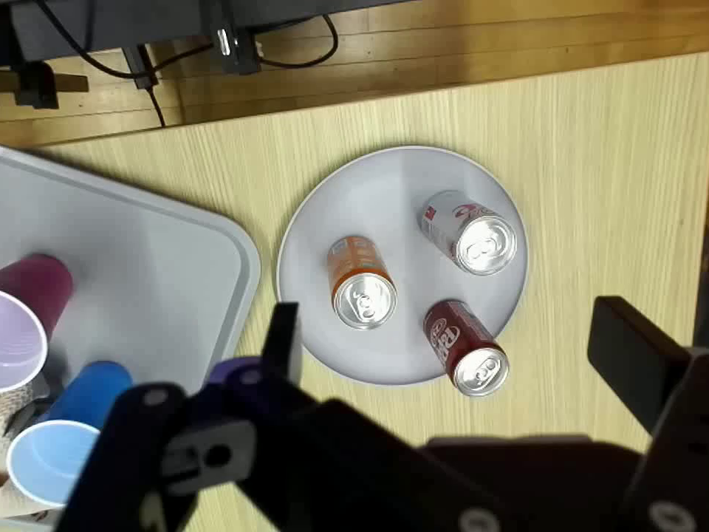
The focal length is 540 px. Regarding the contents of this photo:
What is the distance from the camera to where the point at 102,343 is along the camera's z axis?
549 millimetres

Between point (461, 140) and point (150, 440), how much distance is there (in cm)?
48.6

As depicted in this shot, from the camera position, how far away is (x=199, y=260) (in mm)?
534

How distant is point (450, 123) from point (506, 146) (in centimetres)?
6.3

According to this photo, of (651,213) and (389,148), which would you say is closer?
(389,148)

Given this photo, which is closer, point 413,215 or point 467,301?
point 413,215

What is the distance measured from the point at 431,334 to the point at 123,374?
1.053 feet

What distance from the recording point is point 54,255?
512 millimetres

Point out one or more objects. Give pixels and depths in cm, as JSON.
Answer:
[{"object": "orange can", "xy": [354, 261], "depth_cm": 47.6}, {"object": "round grey plate", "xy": [377, 174], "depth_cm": 52.8}, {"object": "grey tray", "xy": [169, 281], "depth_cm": 53.7}, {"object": "magenta cup", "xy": [37, 291], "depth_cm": 43.8}, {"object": "dark red can", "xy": [455, 332], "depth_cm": 52.6}, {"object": "blue cup", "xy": [91, 395], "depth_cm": 49.1}]

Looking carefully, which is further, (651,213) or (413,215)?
(651,213)

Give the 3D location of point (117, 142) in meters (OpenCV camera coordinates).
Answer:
(-0.217, -0.113, 0.488)

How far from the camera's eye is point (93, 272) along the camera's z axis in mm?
523

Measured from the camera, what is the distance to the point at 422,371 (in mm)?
611

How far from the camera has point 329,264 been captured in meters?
0.522

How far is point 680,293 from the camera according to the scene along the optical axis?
630 millimetres

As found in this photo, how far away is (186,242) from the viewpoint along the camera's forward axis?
0.526 metres

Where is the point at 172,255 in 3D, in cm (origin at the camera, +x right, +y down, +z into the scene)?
(-18.0, -1.1, 52.8)
